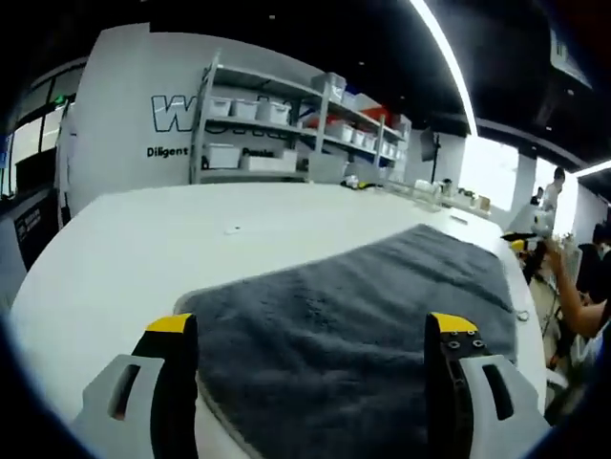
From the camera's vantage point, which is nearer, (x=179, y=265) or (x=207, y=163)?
(x=179, y=265)

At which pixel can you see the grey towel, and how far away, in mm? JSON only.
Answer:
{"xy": [368, 321], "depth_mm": 191}

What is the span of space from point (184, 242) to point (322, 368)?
299mm

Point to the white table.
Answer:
[133, 250]

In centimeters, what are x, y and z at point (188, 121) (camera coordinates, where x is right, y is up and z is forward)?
(-145.2, 128.2, 186.2)

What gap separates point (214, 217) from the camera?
442mm

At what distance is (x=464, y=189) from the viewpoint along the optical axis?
9.509 ft

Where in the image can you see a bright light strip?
(448,55)

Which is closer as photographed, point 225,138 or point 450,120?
point 225,138

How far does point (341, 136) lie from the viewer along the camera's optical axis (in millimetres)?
2824

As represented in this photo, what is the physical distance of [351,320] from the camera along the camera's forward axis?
0.19 m

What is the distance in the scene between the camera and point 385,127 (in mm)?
3461

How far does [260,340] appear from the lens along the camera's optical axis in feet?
0.49

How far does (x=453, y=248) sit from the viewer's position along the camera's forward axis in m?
0.45

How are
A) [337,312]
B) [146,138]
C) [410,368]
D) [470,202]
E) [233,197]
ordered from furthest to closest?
1. [470,202]
2. [146,138]
3. [233,197]
4. [337,312]
5. [410,368]

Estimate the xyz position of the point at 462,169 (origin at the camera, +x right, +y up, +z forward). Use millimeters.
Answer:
(4382, 1702, 4420)

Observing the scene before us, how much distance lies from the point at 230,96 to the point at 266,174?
120.3cm

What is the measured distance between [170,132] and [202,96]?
0.57 m

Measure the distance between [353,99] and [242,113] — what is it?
6.045 ft

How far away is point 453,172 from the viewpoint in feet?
15.20
